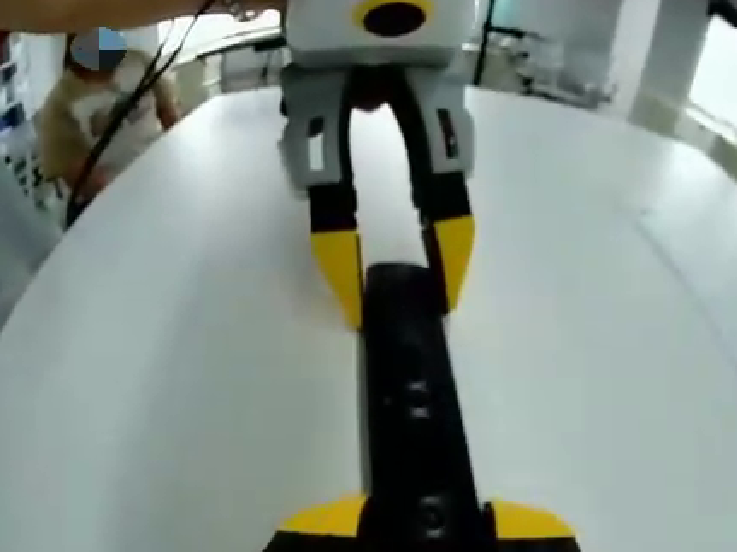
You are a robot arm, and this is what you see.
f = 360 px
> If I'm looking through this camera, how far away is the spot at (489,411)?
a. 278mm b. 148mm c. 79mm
b
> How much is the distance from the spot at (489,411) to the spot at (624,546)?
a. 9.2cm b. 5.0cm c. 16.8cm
a
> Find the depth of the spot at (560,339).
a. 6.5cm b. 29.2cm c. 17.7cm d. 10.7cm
c
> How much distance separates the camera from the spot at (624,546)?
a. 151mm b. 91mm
b
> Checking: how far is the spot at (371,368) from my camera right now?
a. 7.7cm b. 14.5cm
b
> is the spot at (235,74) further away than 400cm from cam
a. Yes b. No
b
